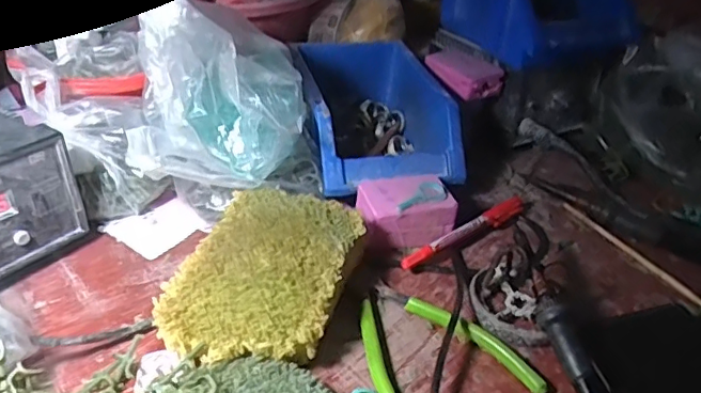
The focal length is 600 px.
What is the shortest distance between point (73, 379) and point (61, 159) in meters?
0.140

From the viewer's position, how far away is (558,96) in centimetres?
58.6

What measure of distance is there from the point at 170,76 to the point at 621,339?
1.129ft

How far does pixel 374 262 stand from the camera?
447 mm

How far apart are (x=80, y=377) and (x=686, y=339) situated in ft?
1.219

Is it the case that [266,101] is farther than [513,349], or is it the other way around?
[266,101]

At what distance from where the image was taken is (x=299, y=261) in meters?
0.376

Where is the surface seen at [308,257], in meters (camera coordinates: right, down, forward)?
(-0.027, 0.039, 0.378)

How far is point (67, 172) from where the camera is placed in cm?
40.0

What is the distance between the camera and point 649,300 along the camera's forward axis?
44.6cm

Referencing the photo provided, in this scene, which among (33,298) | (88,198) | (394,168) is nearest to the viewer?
(33,298)

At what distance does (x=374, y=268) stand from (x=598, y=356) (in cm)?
16.1

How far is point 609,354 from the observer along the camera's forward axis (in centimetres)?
38.7

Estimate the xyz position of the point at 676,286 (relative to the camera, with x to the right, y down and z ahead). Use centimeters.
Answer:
(24.8, 6.9, 45.8)

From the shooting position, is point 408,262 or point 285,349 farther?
point 408,262

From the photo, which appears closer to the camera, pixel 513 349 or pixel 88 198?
pixel 513 349

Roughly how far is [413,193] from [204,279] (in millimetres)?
173

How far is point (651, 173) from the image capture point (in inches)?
21.49

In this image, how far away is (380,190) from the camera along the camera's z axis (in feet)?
1.522

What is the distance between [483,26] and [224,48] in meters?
0.269

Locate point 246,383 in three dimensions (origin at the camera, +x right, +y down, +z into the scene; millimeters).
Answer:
(-57, 102, 327)

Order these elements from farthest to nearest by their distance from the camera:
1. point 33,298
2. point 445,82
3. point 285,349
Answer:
point 445,82 > point 33,298 > point 285,349

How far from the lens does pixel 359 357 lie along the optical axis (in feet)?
1.239
